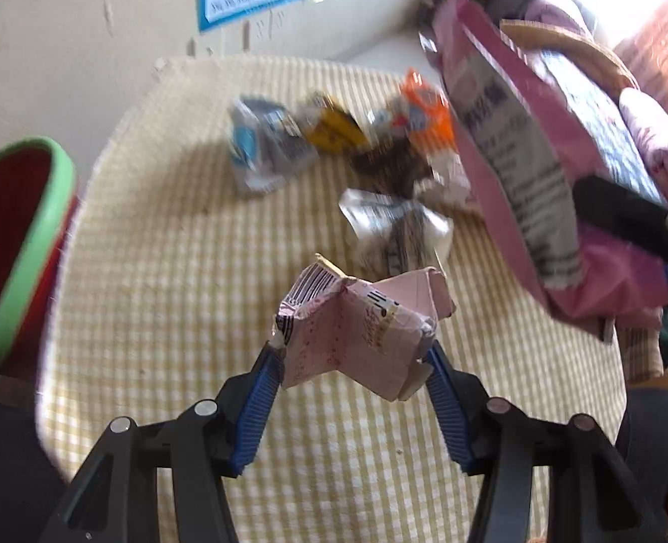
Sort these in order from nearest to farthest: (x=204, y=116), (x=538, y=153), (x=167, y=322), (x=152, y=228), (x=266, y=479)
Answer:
(x=538, y=153)
(x=266, y=479)
(x=167, y=322)
(x=152, y=228)
(x=204, y=116)

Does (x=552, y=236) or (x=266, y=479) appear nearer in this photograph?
(x=552, y=236)

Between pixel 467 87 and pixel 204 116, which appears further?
pixel 204 116

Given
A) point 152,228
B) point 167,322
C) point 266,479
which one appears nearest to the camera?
point 266,479

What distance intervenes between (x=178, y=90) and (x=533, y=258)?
13.80 inches

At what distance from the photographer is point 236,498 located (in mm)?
134

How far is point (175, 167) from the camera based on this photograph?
0.219 meters

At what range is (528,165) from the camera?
77 mm

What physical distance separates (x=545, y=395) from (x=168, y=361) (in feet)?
0.890

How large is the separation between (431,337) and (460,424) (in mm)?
35

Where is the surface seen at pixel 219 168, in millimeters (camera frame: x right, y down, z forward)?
(-92, -82, 226)

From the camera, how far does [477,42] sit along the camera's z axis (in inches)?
2.80

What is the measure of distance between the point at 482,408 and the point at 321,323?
0.065 meters

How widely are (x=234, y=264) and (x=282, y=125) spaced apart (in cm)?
11.4

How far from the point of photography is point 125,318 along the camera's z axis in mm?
164

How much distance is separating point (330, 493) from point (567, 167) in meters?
0.195

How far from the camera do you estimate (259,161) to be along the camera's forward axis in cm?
21.2

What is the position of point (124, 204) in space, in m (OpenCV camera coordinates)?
(-0.164, -0.051, 0.196)

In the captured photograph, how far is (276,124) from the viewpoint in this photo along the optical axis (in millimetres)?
217

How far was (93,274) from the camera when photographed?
0.170 metres

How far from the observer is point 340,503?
14.1 cm

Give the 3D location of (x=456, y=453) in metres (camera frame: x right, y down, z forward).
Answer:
(0.033, 0.050, 0.069)

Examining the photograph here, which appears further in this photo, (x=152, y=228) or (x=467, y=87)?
(x=152, y=228)
